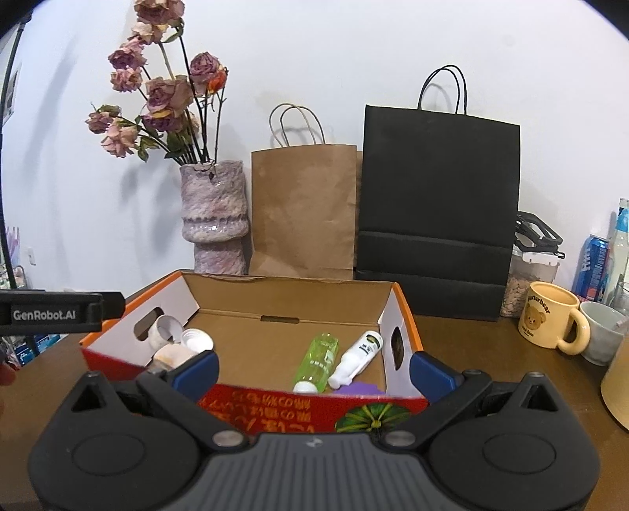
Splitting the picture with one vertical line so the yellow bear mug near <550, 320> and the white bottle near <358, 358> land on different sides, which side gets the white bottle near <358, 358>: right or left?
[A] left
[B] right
[A] left
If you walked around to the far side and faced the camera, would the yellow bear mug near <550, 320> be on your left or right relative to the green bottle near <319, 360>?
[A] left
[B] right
[A] left
